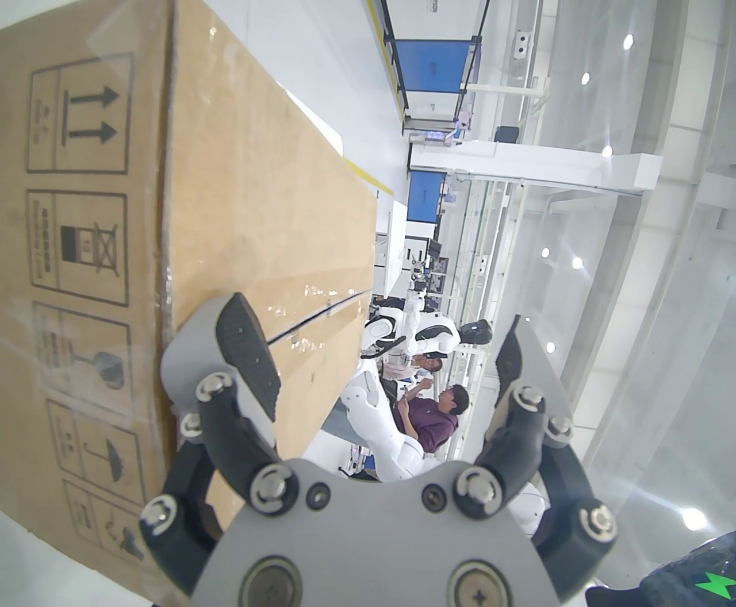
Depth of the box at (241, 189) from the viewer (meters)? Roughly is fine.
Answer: 0.1 m
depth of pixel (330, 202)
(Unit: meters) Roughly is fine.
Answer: 0.2 m
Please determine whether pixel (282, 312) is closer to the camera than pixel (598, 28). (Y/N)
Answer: Y
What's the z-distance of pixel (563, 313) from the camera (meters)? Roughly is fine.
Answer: 5.3 m
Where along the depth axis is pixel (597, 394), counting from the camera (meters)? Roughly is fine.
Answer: 4.3 m
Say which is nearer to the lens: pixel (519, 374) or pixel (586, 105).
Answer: pixel (519, 374)
